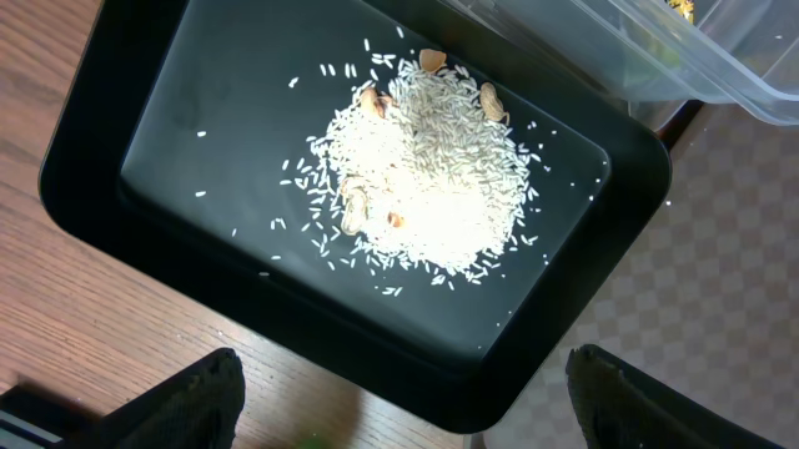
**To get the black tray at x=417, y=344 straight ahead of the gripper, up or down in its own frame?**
down

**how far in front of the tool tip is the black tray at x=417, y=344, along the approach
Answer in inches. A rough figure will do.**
5 inches

